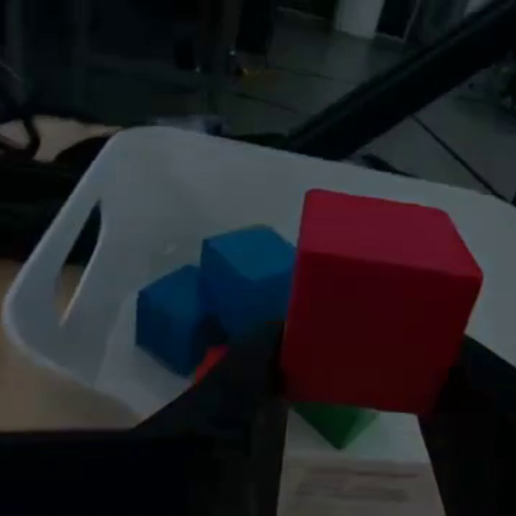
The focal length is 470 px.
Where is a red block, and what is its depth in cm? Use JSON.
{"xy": [389, 277], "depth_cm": 7.3}
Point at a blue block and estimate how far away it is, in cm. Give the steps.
Location: (178, 330)
Edge pixels: (158, 280), (191, 372)
Span in the image = √((191 − 158)² + (372 − 280)²) = 98 px
Physical span ≈ 4.0 cm
Depth = focal length × physical span ÷ span in the image = 470 × 4.0 ÷ 98 = 19.2 cm
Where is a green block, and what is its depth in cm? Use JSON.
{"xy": [337, 422], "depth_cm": 18.3}
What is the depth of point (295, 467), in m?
0.129
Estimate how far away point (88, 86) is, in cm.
217.1
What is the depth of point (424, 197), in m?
0.232
